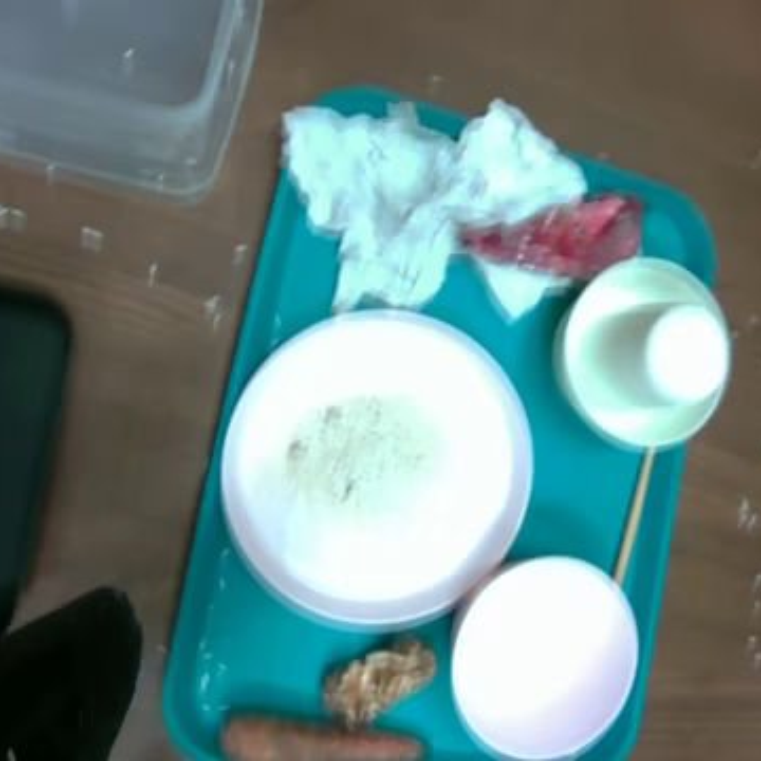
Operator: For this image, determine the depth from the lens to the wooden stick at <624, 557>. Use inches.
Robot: 18.7 in from the camera.
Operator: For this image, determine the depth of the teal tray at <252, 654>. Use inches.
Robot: 15.9 in from the camera.
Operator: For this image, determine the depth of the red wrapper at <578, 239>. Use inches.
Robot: 17.8 in from the camera.
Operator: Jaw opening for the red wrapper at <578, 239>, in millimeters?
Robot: 44 mm or so.
